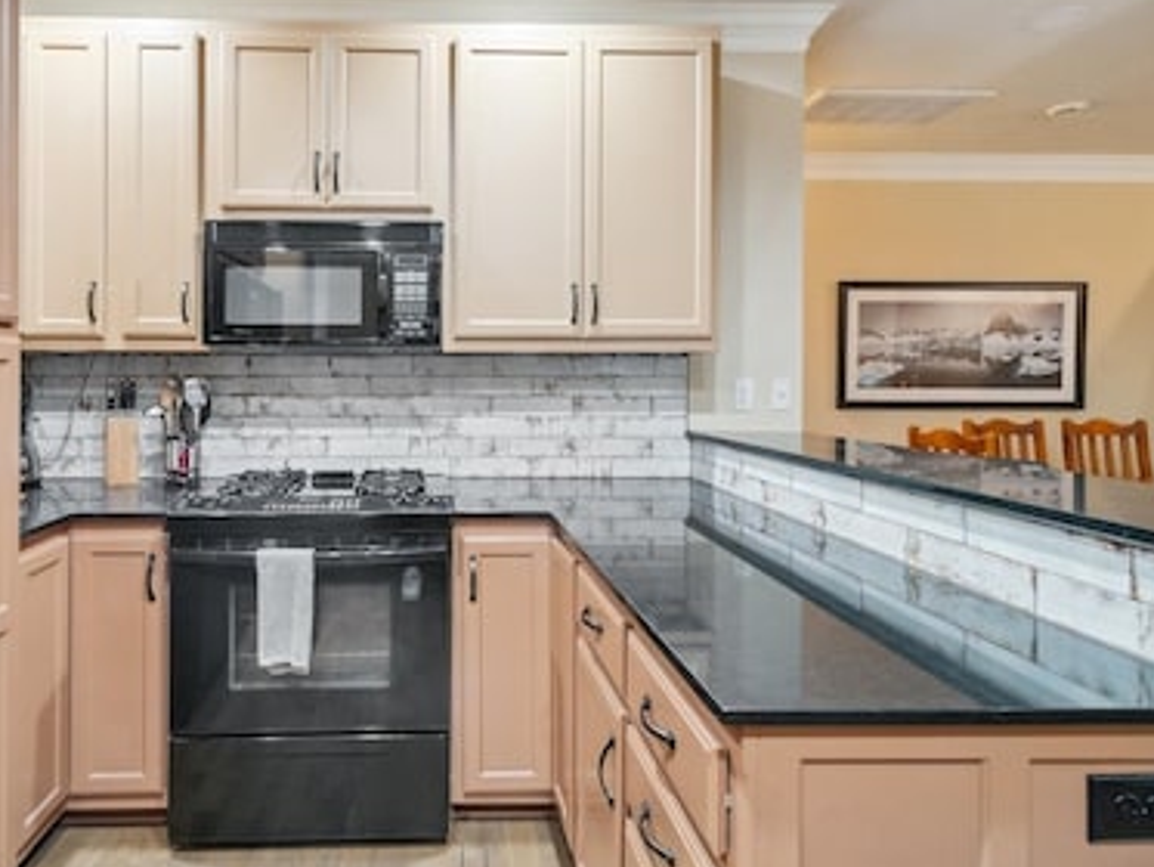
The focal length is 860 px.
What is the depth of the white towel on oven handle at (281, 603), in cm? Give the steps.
Endpoints: (284, 547), (284, 674)
True size ≈ 34.4 cm
Apparent size = 674 − 547 = 127 px
Distance = focal length × true size ÷ apparent size = 860 × 34.4 ÷ 127 = 232.9 cm
